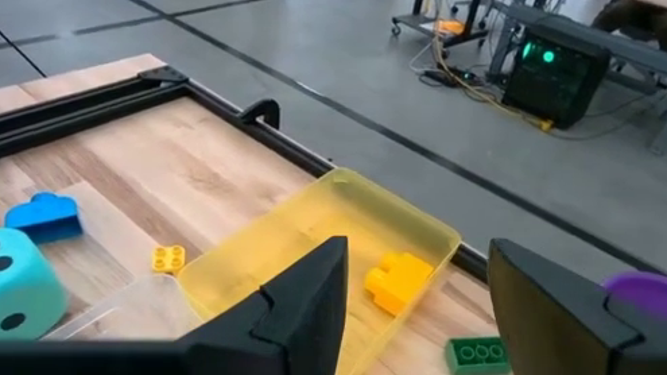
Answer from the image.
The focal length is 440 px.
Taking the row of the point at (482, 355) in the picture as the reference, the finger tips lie above it.
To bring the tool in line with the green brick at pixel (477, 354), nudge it right.
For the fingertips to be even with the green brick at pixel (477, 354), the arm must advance 10.1 inches.
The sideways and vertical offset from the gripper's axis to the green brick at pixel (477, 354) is 3.5 inches to the right and 10.4 inches down.
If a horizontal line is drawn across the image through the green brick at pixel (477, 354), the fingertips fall above it.
